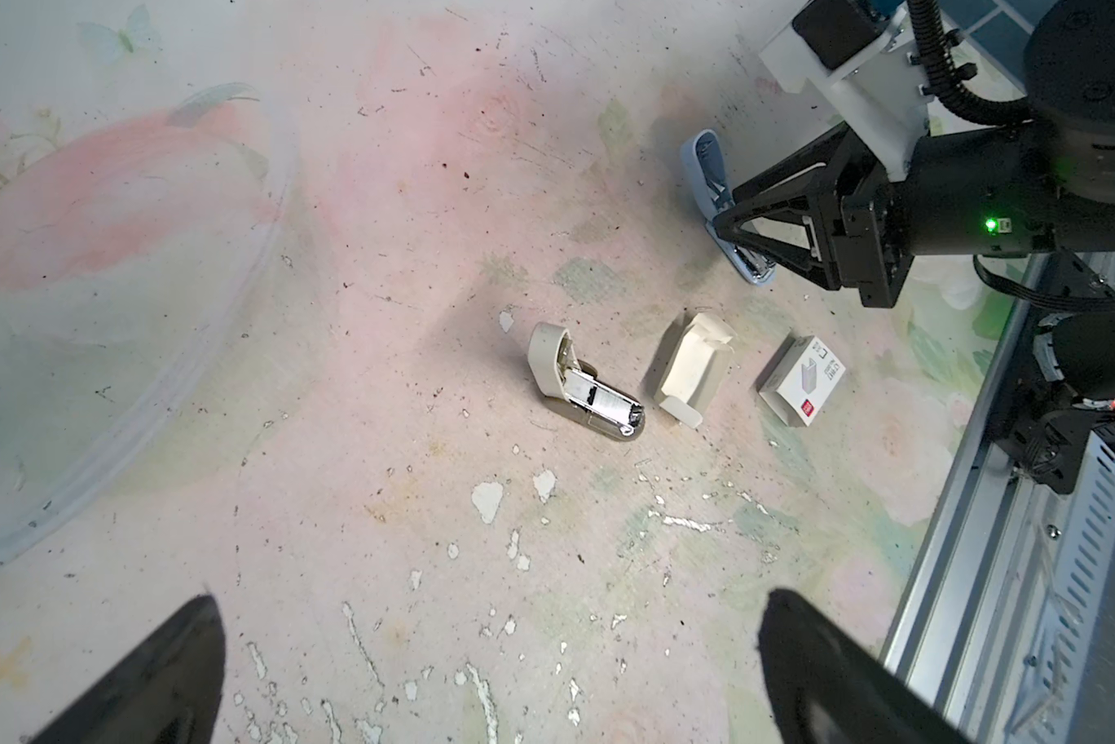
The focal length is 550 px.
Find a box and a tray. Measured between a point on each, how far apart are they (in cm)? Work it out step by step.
Box: pixel (804, 378), depth ≈ 36.8 cm
Tray: pixel (680, 363), depth ≈ 36.0 cm
Offset in the image plane ≈ 8.6 cm
Depth offset = 36.8 − 36.0 = 0.8 cm
Straight-line distance = √(offset in the image plane² + depth offset²) = √(8.6² + 0.8²) = 8.6 cm
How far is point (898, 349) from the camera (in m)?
0.414
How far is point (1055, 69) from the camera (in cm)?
18.5
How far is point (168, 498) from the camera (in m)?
0.278
